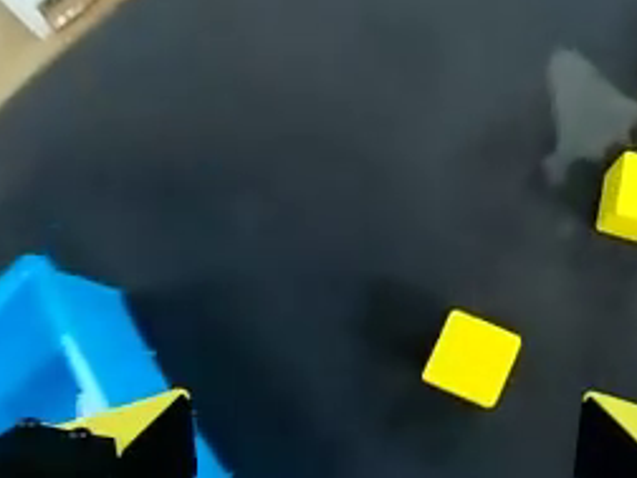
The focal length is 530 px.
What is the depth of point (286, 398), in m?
0.224
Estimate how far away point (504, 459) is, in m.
0.209
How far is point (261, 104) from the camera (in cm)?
26.9
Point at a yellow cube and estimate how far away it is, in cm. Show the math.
Pixel: (473, 357)
Edge pixels: (456, 395), (488, 321)
Size in the image = sqrt((488 - 456)^2 + (395 - 321)^2) = 81 px
Physical size: about 3.1 cm
Depth = focal length * physical size / size in the image = 530 * 3.1 / 81 = 20.3 cm
